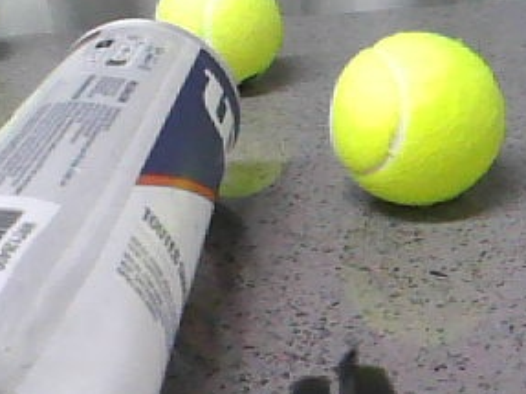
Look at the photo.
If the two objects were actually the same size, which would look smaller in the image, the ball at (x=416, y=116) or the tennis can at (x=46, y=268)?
the ball
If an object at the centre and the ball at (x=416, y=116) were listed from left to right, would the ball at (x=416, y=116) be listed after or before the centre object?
after
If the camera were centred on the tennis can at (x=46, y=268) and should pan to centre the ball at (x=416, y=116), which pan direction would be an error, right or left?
left
